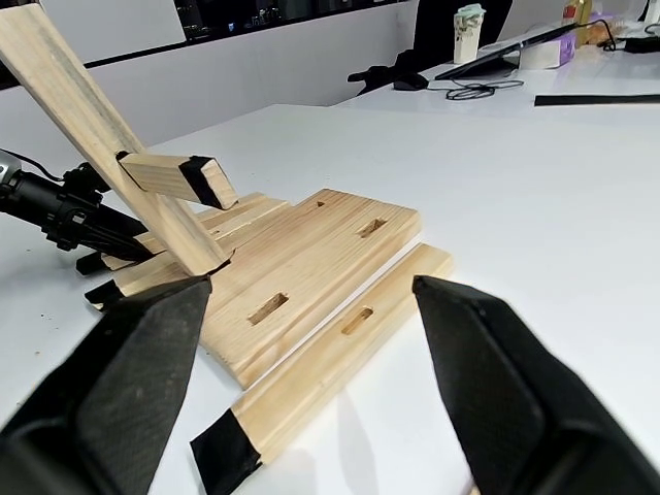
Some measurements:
Q: Is pixel column 238, row 348 out past 9 cm from the camera? Format: JSON
A: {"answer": true}
Q: Work out how far pixel column 362, row 290 is from the camera's viewpoint. Report lengths in cm. Format: JSON
A: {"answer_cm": 25.7}
Q: what is distance of pixel column 246, row 470 to the camera
Report lengths in cm. Format: JSON
A: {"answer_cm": 16.1}
Q: Tell me how far into the scene pixel column 141, row 423 sits, measured from the camera. Report lengths in cm. Format: JSON
A: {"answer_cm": 6.5}
